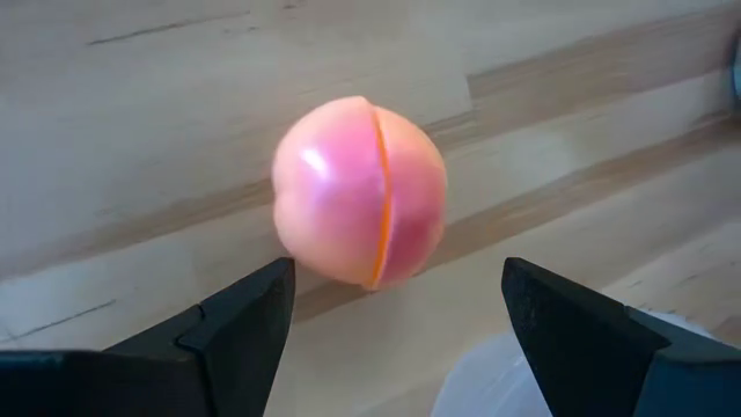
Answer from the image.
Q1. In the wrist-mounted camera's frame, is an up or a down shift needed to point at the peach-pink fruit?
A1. Nudge it up.

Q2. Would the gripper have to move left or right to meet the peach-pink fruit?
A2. It's left for the peach-pink fruit.

